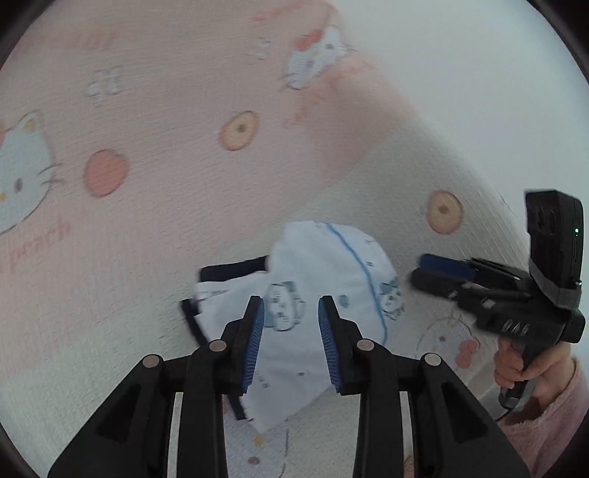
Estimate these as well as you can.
Question: Can you tell how much farther the camera is from point (372,220) than from point (228,346)? (Unit: m) No need to be exact. Reply in plain English.
Answer: By about 0.24 m.

Question: Of point (168,80) and point (346,179), which lies nearer to the camera? Reply in plain English.
Answer: Point (168,80) is nearer the lens.

Question: Checking: how far is point (160,328) from my camera right now? (Unit: m) No need to be exact. Reply in plain English.
Answer: That's 0.18 m.

